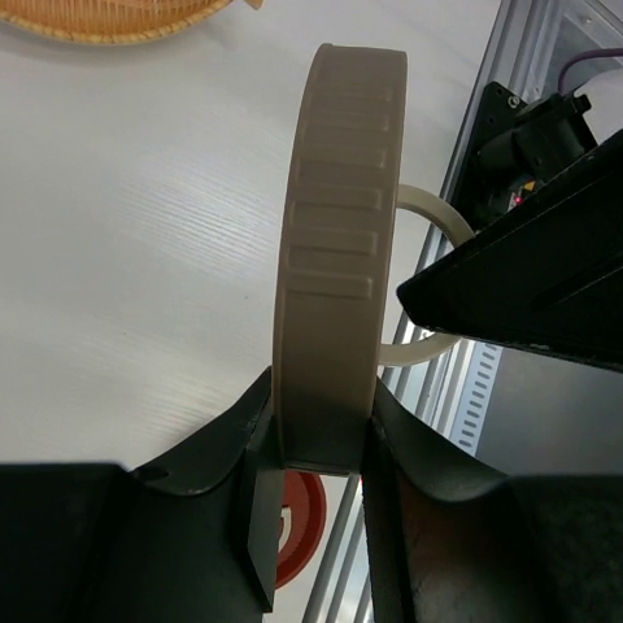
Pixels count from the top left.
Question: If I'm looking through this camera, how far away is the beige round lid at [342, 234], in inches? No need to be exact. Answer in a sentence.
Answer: Looking through the camera, the beige round lid at [342, 234] is about 4 inches away.

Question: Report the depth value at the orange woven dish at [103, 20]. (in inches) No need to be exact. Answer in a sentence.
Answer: Seen from the camera, the orange woven dish at [103, 20] lies at a depth of 16 inches.

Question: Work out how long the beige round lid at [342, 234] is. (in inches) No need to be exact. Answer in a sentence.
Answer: The real-world length of the beige round lid at [342, 234] comes to approximately 4 inches.

